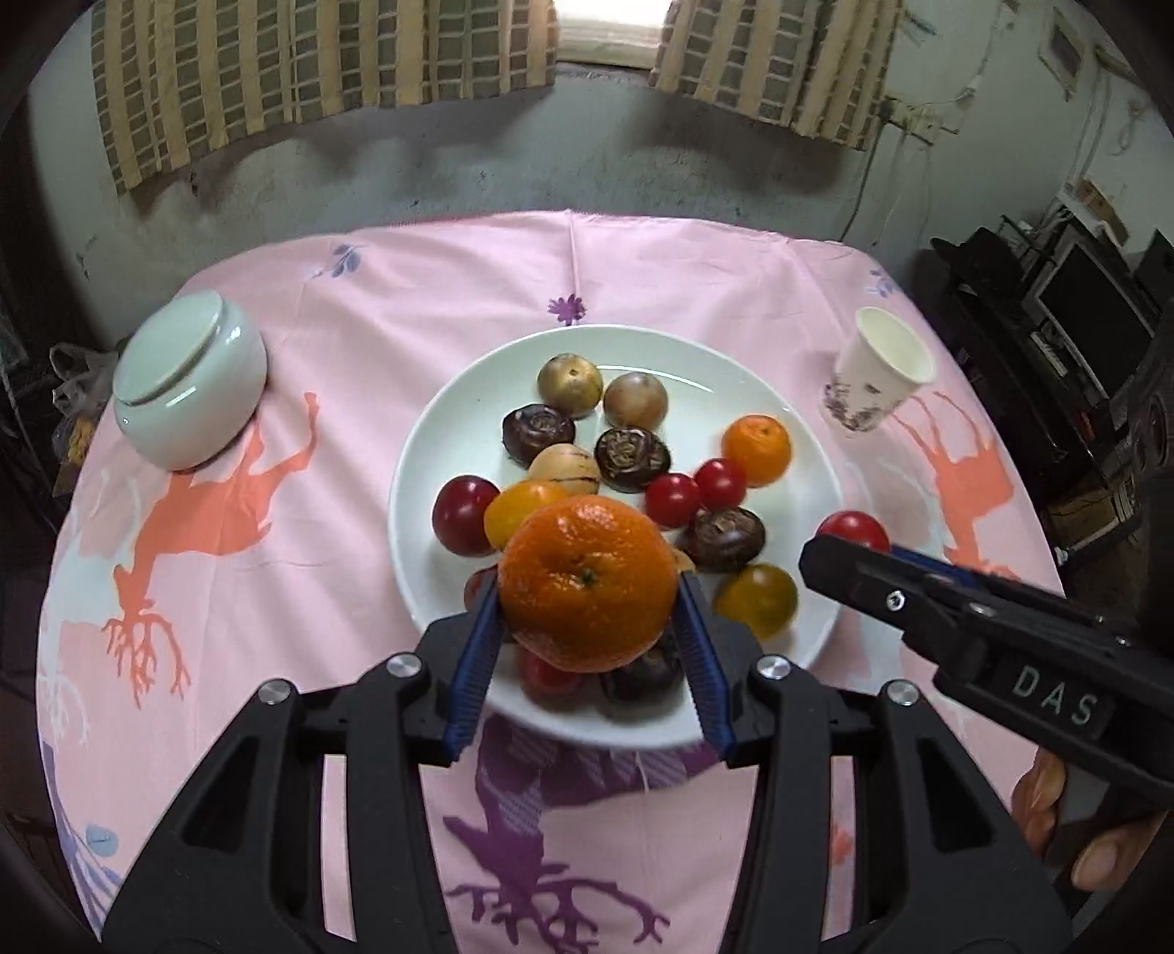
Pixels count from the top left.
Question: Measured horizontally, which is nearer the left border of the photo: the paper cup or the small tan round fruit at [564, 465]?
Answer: The small tan round fruit.

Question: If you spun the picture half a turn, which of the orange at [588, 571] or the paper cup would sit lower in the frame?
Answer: The paper cup.

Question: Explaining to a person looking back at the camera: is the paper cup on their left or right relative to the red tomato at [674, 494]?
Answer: Left.

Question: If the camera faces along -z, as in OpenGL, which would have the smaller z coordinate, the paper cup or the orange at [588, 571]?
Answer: The paper cup.

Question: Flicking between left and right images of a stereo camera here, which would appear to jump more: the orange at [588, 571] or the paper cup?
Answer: The orange.

